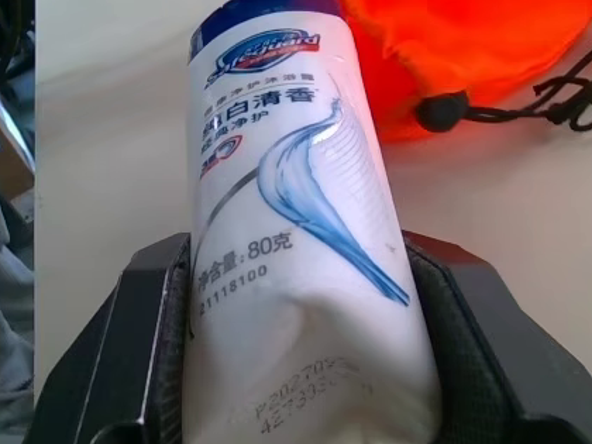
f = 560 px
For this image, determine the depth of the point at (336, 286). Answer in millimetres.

About 66 mm.

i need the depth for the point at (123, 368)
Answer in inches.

It's 2.4 in away.

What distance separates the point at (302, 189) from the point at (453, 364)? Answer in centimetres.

Just about 2.9 cm.

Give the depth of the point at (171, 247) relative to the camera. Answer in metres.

The camera is 0.085 m from the point at (171, 247).

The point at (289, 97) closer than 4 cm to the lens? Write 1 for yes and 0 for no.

0

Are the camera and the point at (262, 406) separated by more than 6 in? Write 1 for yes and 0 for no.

0

